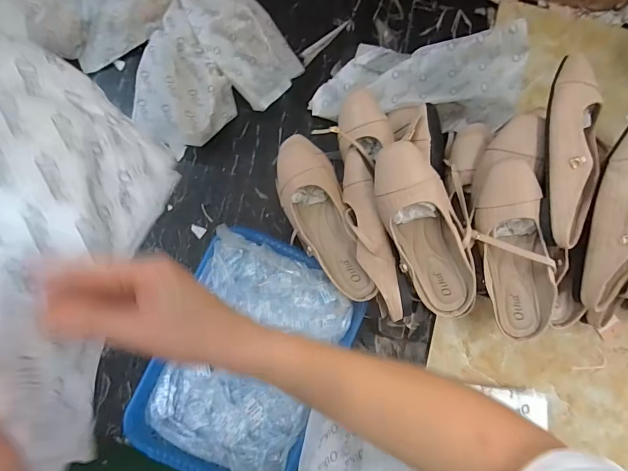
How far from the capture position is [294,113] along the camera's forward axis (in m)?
0.68

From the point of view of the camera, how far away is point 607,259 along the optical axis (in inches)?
17.66

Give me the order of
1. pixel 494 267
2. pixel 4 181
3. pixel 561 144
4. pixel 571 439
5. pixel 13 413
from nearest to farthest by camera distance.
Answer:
pixel 13 413 < pixel 4 181 < pixel 561 144 < pixel 494 267 < pixel 571 439

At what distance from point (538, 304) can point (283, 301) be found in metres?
0.35

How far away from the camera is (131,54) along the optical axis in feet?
2.36

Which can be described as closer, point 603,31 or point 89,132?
point 89,132

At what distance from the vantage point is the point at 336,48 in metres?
0.70

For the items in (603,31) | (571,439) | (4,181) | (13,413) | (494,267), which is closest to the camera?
(13,413)

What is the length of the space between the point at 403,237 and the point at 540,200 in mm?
163

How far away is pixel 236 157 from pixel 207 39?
18.5 cm

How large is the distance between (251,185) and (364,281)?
0.27 metres

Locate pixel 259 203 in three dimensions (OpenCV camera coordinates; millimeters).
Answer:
(-89, -50, 655)

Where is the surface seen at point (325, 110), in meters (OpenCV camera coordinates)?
(0.021, -0.205, 0.659)

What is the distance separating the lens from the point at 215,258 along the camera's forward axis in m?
0.54

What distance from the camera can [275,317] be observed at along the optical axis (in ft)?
1.87

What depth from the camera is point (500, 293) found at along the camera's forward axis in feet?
1.64

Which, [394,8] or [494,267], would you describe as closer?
[494,267]

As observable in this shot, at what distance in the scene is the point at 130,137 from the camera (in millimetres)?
417

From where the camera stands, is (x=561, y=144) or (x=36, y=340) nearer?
(x=36, y=340)

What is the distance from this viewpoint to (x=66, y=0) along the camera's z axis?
0.67m

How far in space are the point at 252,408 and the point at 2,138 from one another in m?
0.41

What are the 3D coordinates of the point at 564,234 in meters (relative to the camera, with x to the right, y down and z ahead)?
(0.288, 0.000, 0.429)

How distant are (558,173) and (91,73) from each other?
2.450 feet
